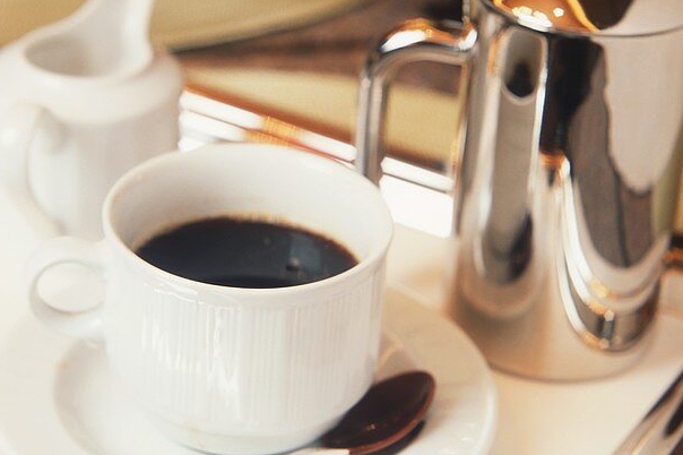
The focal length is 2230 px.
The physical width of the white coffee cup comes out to 9 centimetres.
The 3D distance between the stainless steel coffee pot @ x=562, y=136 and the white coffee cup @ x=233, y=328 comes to 13 centimetres.
